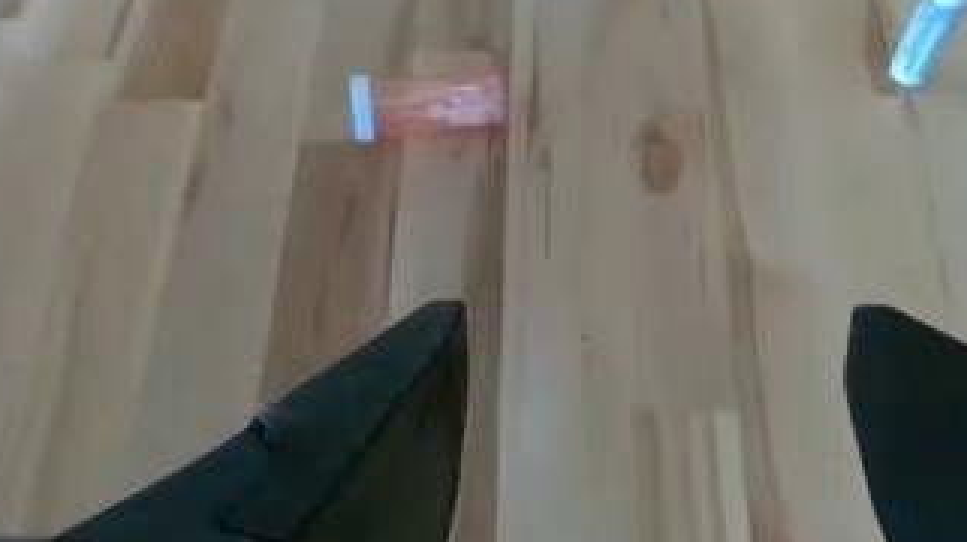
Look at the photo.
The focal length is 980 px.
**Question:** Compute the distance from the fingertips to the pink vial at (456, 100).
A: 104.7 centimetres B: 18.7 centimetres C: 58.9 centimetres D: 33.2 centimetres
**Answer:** D

